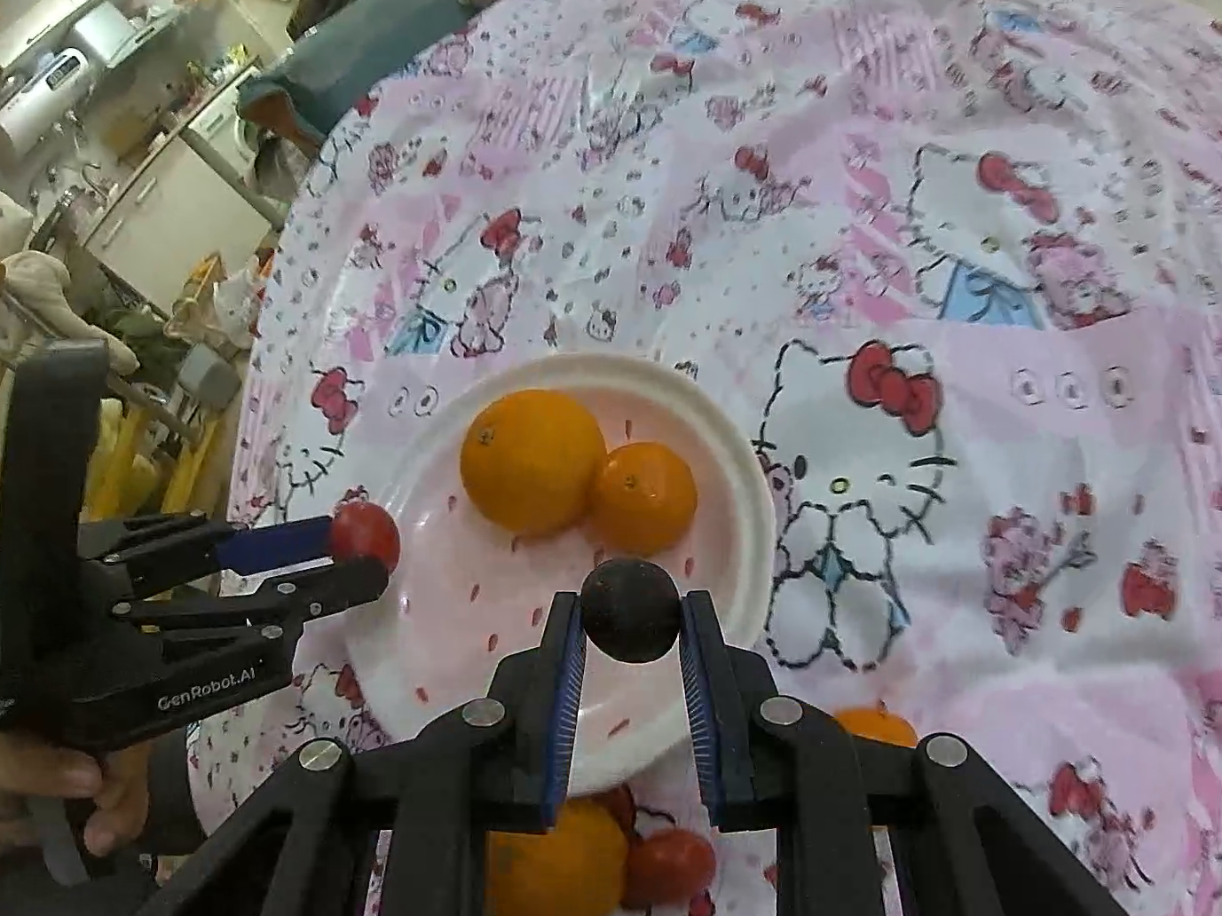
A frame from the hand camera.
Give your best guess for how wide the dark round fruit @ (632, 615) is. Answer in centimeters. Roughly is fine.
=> Roughly 2 centimeters.
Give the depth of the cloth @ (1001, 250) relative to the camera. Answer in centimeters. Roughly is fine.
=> About 20 centimeters from the camera.
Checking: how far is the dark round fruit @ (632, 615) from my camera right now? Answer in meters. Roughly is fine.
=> The dark round fruit @ (632, 615) sits about 0.11 meters away.
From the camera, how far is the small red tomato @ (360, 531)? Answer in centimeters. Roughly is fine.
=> Approximately 21 centimeters.
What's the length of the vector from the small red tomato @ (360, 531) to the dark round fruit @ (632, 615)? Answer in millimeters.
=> That's roughly 147 millimeters.
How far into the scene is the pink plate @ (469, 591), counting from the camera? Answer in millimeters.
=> Maybe 247 millimeters.
